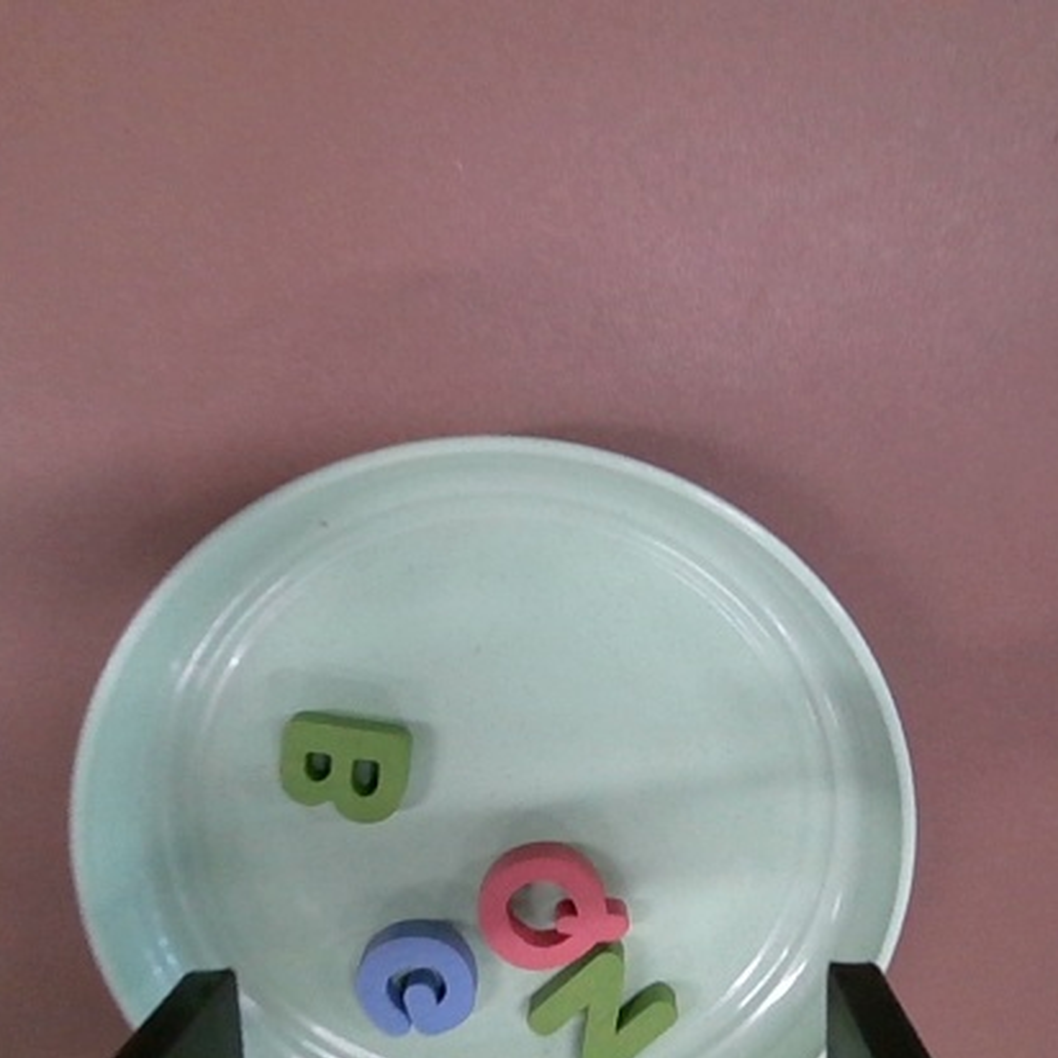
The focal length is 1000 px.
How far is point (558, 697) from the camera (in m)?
0.248
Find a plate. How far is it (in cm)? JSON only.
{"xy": [620, 674], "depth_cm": 24.7}
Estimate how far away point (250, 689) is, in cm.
24.3
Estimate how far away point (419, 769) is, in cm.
25.1
